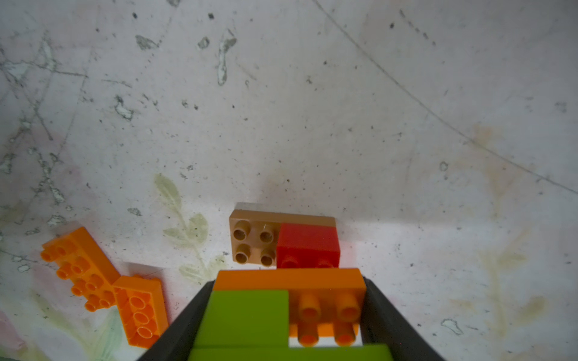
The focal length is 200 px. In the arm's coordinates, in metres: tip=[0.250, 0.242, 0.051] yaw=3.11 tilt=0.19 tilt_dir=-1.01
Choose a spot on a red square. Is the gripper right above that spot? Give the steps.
Red square: at (308, 245)
Where the gripper would land: (287, 291)
Error right in the image ≈ 0.008 m
Error up in the image ≈ 0.016 m
Image right, in the arm's axes = (cos(yaw), sin(yaw)) = (cos(3.11), sin(3.11)) = (-1.000, 0.032)
Image up, in the arm's axes = (-sin(yaw), cos(yaw)) = (-0.032, -1.000)
Move = error right · image right + error up · image up = 0.008 · (-1.000, 0.032) + 0.016 · (-0.032, -1.000) = (-0.009, -0.016) m
Goal = tip + move = (0.250, 0.242) + (-0.009, -0.016) = (0.241, 0.226) m
Length of the move = √((-0.009)² + (-0.016)²) = 0.018 m
Lined up (within 0.02 m)? 0.018 < 0.02, so yes
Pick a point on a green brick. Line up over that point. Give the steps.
Green brick: at (245, 319)
Where the gripper would land: (287, 291)
Error right in the image ≈ -0.013 m
Error up in the image ≈ 0.010 m (measured parallel to the ground, though from here the point appears below the landing spot)
Image right, in the arm's axes = (cos(yaw), sin(yaw)) = (cos(3.11), sin(3.11)) = (-1.000, 0.032)
Image up, in the arm's axes = (-sin(yaw), cos(yaw)) = (-0.032, -1.000)
Move = error right · image right + error up · image up = -0.013 · (-1.000, 0.032) + 0.010 · (-0.032, -1.000) = (0.013, -0.010) m
Goal = tip + move = (0.250, 0.242) + (0.013, -0.010) = (0.263, 0.232) m
Length of the move = √(0.013² + (-0.010)²) = 0.016 m
Lined up before moving (within 0.02 m)? 0.016 < 0.02, so yes
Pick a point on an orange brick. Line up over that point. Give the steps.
Orange brick: at (83, 262)
Where the gripper would land: (287, 291)
Error right in the image ≈ -0.154 m
Error up in the image ≈ -0.024 m (measured parallel to the ground, though from here the point appears above the landing spot)
Image right, in the arm's axes = (cos(yaw), sin(yaw)) = (cos(3.11), sin(3.11)) = (-1.000, 0.032)
Image up, in the arm's axes = (-sin(yaw), cos(yaw)) = (-0.032, -1.000)
Move = error right · image right + error up · image up = -0.154 · (-1.000, 0.032) + (-0.024) · (-0.032, -1.000) = (0.155, 0.019) m
Goal = tip + move = (0.250, 0.242) + (0.155, 0.019) = (0.405, 0.261) m
Length of the move = √(0.155² + 0.019²) = 0.156 m
Lined up before moving (within 0.02 m)? 0.156 ≥ 0.02, so no
